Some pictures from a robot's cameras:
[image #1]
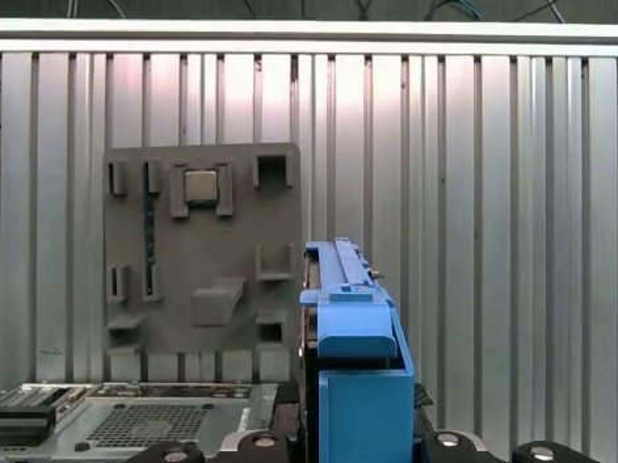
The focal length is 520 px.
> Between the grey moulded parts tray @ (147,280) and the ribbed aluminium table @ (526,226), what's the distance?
The grey moulded parts tray @ (147,280) and the ribbed aluminium table @ (526,226) are 40.6 centimeters apart.
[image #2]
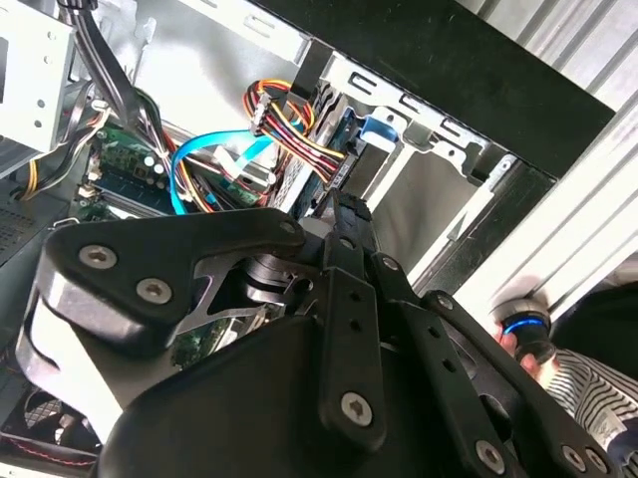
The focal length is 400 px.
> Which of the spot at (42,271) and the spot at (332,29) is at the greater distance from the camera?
Between the spot at (42,271) and the spot at (332,29), the object deeper in the scene is the spot at (332,29).
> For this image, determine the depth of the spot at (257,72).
The estimated depth of the spot at (257,72) from the camera is 31.8 centimeters.
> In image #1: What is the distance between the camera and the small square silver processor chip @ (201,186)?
The small square silver processor chip @ (201,186) lies at roughly 53.7 centimeters from the camera.
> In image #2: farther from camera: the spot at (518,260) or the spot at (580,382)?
Of the pair the spot at (518,260) and the spot at (580,382), the one farther out is the spot at (580,382).
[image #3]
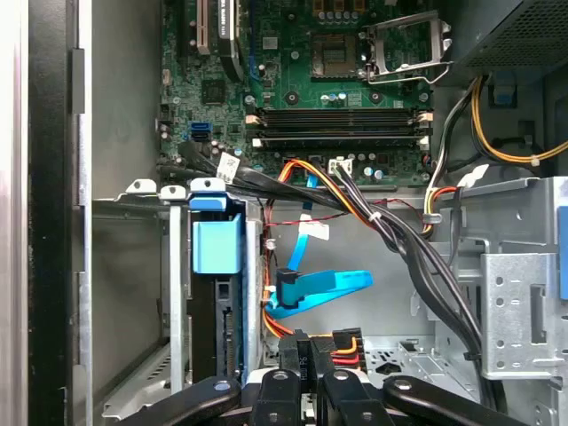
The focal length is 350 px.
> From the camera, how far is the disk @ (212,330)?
Looking through the camera, the disk @ (212,330) is about 18.0 centimeters away.
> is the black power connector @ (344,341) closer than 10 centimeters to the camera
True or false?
False
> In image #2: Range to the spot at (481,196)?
From where the picture was taken, the spot at (481,196) is about 19.5 centimeters away.
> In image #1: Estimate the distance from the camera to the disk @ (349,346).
The distance from the camera to the disk @ (349,346) comes out to 11.4 centimeters.
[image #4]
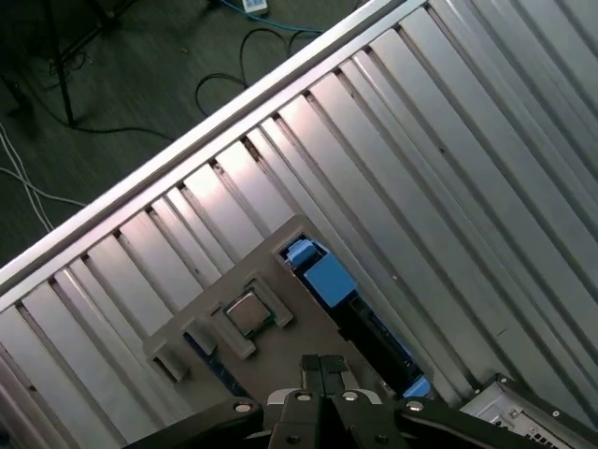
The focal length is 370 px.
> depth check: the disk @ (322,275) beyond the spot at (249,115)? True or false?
False
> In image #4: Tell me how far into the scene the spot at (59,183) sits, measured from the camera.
From where the picture was taken, the spot at (59,183) is about 119.7 centimeters away.
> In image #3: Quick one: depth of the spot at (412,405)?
Measured from the camera, the spot at (412,405) is 10.1 centimeters away.
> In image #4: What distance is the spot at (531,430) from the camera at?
The z-distance from the camera to the spot at (531,430) is 31.4 centimeters.
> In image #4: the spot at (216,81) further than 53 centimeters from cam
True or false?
True
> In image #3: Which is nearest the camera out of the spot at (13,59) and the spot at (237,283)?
Comparing the spot at (13,59) and the spot at (237,283), the smaller distance from the camera belongs to the spot at (237,283).
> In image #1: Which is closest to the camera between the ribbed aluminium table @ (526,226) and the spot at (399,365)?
Of the ribbed aluminium table @ (526,226) and the spot at (399,365), the one in front from the camera's view is the spot at (399,365).
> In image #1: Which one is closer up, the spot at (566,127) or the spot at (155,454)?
Between the spot at (566,127) and the spot at (155,454), the one more in the foreground is the spot at (155,454).
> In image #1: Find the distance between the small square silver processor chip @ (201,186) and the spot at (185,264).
Taking depth into account, the small square silver processor chip @ (201,186) and the spot at (185,264) are 8.4 centimeters apart.
